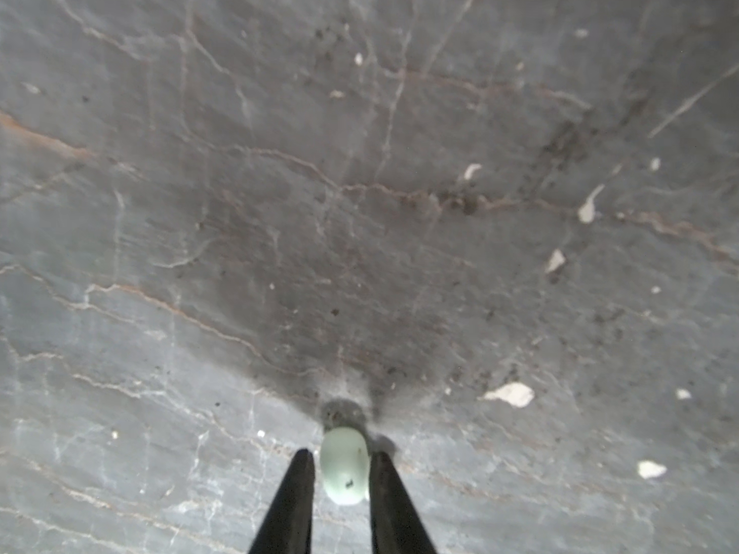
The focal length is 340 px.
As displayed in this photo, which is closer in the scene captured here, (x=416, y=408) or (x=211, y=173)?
(x=211, y=173)

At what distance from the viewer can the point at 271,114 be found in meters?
0.075

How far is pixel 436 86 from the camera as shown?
0.240 ft

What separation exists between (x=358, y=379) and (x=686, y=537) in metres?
0.124

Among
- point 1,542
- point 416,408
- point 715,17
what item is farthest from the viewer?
point 1,542

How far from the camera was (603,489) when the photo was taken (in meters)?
0.117

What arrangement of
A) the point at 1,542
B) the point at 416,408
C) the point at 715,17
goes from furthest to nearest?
the point at 1,542, the point at 416,408, the point at 715,17

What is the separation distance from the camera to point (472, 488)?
0.118 meters

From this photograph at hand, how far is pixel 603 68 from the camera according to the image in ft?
0.237

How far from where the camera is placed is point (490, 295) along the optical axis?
0.091 metres

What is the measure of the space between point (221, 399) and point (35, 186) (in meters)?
0.074

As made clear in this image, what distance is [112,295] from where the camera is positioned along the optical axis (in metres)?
0.092

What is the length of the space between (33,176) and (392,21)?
0.307 ft

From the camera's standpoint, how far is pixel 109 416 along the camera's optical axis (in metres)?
0.109

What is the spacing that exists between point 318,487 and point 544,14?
5.40 inches

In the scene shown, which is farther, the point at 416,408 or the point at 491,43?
the point at 416,408

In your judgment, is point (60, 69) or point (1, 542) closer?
point (60, 69)

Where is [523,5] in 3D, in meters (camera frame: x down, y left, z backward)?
(-0.049, -0.030, -0.068)

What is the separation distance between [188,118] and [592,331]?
113 mm

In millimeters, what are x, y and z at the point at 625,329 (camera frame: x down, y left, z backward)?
(13, -66, -95)

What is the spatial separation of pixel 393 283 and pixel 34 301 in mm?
105

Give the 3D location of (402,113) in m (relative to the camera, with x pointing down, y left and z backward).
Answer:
(-0.034, -0.007, -0.075)

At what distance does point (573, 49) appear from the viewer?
71 mm
